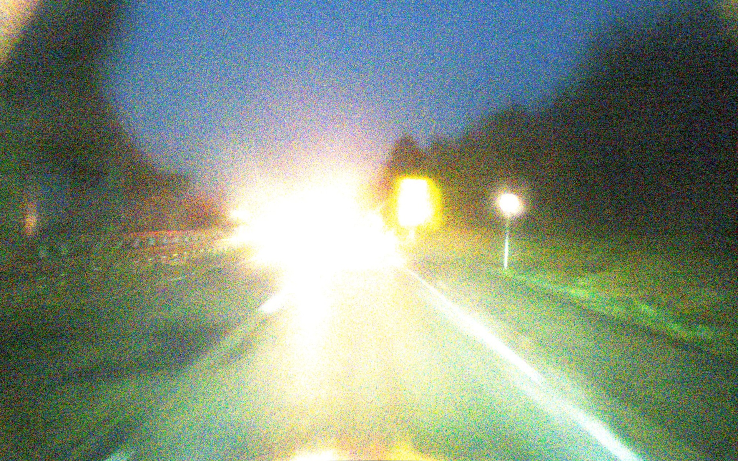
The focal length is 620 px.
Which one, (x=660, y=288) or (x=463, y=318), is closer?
(x=463, y=318)

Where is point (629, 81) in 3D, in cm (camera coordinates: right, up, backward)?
(842, 459, -2053)

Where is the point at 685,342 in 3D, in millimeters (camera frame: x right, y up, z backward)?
(4124, -1461, -8240)

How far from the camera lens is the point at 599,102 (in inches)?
884

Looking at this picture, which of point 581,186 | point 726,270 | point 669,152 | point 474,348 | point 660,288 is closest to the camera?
point 474,348

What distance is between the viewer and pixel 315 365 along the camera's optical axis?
6840 mm

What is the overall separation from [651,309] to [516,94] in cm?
1241

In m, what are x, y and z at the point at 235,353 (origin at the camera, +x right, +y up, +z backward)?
(-1.71, -1.48, -7.60)

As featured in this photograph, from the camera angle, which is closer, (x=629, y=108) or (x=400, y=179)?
(x=629, y=108)

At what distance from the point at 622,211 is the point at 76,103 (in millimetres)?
19304

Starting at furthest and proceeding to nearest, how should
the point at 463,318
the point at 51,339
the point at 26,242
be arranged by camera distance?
the point at 26,242 → the point at 463,318 → the point at 51,339

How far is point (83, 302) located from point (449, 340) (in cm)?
767

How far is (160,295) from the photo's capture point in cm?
1340

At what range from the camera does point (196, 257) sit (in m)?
24.1

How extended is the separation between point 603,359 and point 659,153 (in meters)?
14.8

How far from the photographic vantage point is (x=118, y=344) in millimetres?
8035

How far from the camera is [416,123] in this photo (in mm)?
55898

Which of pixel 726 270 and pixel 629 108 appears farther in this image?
pixel 629 108

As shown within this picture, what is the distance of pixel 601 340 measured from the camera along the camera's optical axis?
7.70 m

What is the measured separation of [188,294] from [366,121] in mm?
43385

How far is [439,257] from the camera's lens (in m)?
56.3

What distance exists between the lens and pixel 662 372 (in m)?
6.28

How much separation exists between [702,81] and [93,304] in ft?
68.7
